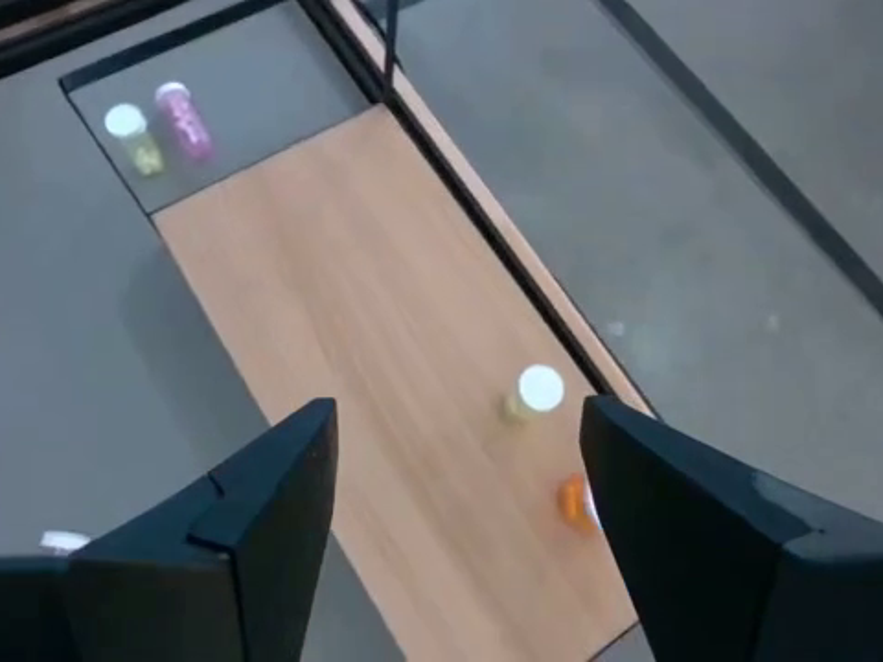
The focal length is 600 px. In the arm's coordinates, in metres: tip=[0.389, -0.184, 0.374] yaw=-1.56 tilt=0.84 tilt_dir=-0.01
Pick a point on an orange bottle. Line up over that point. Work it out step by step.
Orange bottle: pixel (573, 497)
Going straight down, the gripper lands at: (424, 578)
Gap right in the image: about 0.093 m
Gap up in the image: about 0.047 m
Image right, in the arm's axes = (cos(yaw), sin(yaw)) = (cos(-1.56), sin(-1.56)) = (0.011, -1.000)
Image up, in the arm's axes = (-sin(yaw), cos(yaw)) = (1.000, 0.011)
Move = gap right * image right + gap up * image up = 0.093 * (0.011, -1.000) + 0.047 * (1.000, 0.011) = (0.048, -0.092) m
Target = tip + move = (0.389, -0.184) + (0.048, -0.092) = (0.437, -0.276) m
Length of the move = sqrt(0.048^2 + (-0.092)^2) = 0.104 m
Lined up to begin with (within 0.02 m)? 0.104 >= 0.02, so no
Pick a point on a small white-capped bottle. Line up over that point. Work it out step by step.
Small white-capped bottle: pixel (538, 390)
Going straight down, the gripper lands at: (424, 578)
Gap right in the image: about 0.062 m
Gap up in the image: about 0.093 m
Image right, in the arm's axes = (cos(yaw), sin(yaw)) = (cos(-1.56), sin(-1.56)) = (0.011, -1.000)
Image up, in the arm's axes = (-sin(yaw), cos(yaw)) = (1.000, 0.011)
Move = gap right * image right + gap up * image up = 0.062 * (0.011, -1.000) + 0.093 * (1.000, 0.011) = (0.094, -0.061) m
Target = tip + move = (0.389, -0.184) + (0.094, -0.061) = (0.483, -0.245) m
Length of the move = sqrt(0.094^2 + (-0.061)^2) = 0.112 m
Lined up to begin with (within 0.02 m)? 0.112 >= 0.02, so no
